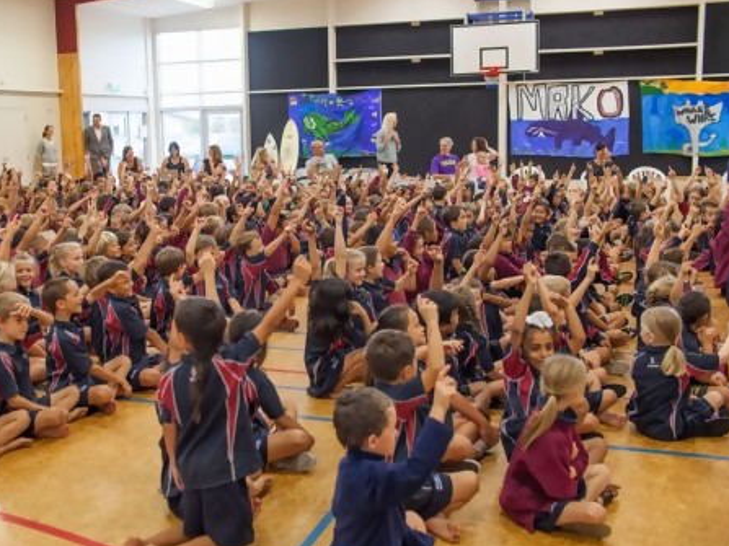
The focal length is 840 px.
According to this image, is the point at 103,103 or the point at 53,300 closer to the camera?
the point at 53,300

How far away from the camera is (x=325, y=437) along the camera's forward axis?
4739mm

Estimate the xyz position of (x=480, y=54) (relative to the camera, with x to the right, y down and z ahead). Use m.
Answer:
(2.13, -4.04, 15.76)

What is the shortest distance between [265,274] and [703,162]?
37.1ft

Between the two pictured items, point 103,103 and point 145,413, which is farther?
point 103,103

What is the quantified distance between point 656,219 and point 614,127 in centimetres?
970

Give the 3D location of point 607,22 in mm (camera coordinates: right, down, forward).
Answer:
(4493, -4663, 15980)

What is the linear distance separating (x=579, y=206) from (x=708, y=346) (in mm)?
4681

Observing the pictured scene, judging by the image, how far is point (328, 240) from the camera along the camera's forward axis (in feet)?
24.3

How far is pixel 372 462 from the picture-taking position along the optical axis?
2.56 m

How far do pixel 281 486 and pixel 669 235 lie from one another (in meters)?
5.28

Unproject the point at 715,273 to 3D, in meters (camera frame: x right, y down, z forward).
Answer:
(3.53, 0.00, 8.79)

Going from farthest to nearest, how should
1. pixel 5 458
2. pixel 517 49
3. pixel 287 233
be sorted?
pixel 517 49, pixel 287 233, pixel 5 458

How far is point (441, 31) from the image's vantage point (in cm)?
1704

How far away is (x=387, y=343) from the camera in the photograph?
3255 millimetres

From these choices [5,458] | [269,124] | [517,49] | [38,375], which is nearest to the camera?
[5,458]

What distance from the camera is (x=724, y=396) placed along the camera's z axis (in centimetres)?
500

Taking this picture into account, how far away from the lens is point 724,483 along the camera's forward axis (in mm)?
4114

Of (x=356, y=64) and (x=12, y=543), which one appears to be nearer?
(x=12, y=543)

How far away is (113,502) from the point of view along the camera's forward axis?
387 cm

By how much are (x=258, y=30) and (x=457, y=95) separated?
15.6 ft

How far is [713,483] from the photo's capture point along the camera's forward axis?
4110mm

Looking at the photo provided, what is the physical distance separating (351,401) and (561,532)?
58.4 inches
